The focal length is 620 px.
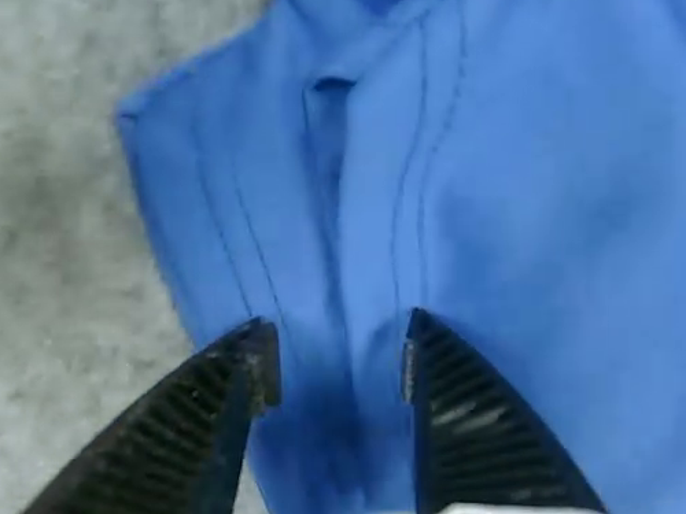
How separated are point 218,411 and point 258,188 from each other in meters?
0.046

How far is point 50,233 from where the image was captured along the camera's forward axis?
0.134 meters

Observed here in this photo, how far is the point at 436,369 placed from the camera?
0.367 feet

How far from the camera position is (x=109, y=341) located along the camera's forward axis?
14.5 cm

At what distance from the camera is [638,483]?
0.465 feet

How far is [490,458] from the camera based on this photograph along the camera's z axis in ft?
0.306

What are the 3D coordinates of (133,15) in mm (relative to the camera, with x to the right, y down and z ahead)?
(-40, -46, 117)

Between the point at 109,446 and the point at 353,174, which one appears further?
the point at 353,174

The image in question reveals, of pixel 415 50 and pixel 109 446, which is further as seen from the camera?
pixel 415 50

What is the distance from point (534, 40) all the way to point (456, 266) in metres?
0.046

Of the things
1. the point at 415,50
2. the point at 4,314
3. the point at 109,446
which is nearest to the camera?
the point at 109,446

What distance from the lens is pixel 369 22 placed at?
11.6 centimetres

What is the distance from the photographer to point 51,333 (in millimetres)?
144

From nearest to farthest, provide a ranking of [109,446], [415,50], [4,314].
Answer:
1. [109,446]
2. [415,50]
3. [4,314]

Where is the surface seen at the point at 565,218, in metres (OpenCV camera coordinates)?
(0.045, -0.008, 0.128)

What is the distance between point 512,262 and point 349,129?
0.143 ft

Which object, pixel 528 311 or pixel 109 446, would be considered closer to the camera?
pixel 109 446

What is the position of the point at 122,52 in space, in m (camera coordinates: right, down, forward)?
(-0.043, -0.040, 0.120)

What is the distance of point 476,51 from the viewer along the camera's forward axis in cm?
11.7

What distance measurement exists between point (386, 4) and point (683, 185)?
0.067 meters

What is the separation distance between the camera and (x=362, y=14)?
0.380 feet

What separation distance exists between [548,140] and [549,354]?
45 millimetres

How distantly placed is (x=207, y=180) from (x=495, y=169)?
0.058 metres
